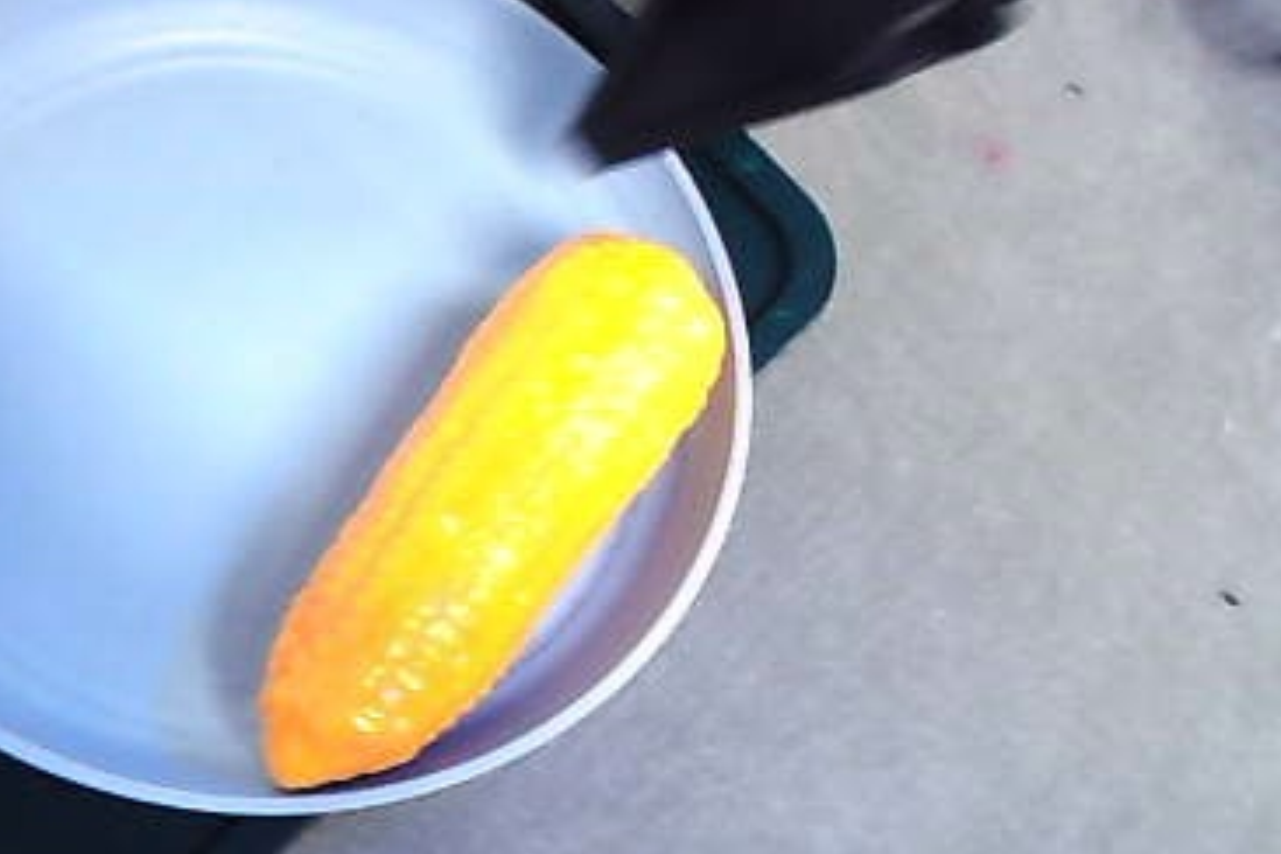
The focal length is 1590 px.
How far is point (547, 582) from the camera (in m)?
0.32
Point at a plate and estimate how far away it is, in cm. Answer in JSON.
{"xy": [40, 222], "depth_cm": 34.7}
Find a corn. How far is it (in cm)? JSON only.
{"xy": [495, 505], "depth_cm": 31.0}
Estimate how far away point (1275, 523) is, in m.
0.43
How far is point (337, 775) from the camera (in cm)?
30.6
